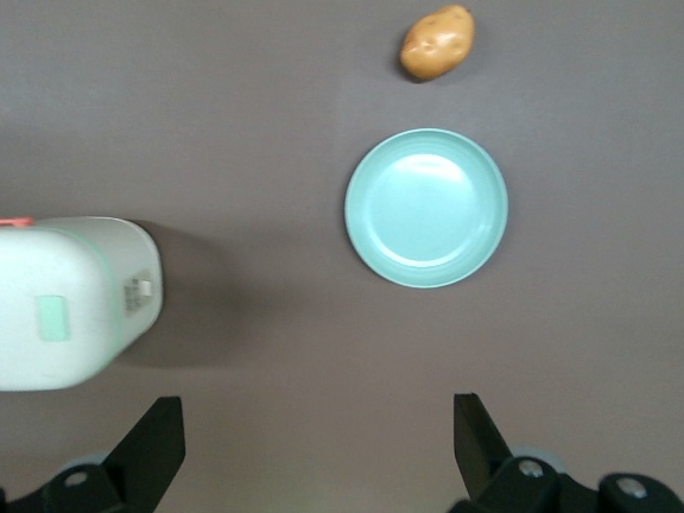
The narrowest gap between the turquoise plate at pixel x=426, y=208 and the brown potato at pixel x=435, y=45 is 58 mm.
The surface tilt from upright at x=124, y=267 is 4 degrees.
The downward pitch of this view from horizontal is 79 degrees.
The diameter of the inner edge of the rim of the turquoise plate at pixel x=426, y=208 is 186 mm.
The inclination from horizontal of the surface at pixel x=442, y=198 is 3 degrees.
